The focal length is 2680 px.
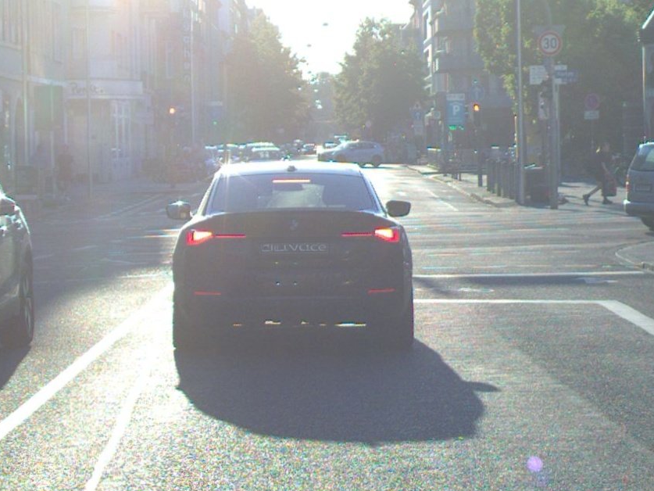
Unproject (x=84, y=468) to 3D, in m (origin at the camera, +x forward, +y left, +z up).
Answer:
(12.98, 1.17, -1.07)

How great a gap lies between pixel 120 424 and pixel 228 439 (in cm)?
123

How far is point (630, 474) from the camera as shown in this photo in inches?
503

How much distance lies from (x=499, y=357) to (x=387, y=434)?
548cm

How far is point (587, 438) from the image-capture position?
14324 mm

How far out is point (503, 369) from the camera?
1881 cm

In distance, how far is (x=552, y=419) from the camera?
1543 centimetres

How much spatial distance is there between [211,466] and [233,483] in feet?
2.50

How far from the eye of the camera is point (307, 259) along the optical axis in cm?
1992

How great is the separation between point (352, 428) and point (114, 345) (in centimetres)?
697

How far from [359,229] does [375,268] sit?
0.32 meters

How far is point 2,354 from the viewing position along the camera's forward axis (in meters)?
19.4

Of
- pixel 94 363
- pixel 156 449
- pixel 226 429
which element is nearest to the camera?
pixel 156 449

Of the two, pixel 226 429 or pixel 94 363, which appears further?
pixel 94 363

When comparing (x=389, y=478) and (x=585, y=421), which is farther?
(x=585, y=421)

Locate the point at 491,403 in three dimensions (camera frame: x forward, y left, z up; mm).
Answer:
(16285, -1004, -950)

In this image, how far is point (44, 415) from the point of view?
51.7 ft

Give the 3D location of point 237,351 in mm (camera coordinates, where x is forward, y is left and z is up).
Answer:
(20369, 678, -800)

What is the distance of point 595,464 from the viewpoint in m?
13.2

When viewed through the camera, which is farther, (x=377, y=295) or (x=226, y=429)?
(x=377, y=295)

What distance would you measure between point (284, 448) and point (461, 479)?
1458 millimetres

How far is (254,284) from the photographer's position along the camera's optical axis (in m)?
19.9

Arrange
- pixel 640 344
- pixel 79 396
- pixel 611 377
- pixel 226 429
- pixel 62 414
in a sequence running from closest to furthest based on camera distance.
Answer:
pixel 226 429, pixel 62 414, pixel 79 396, pixel 611 377, pixel 640 344
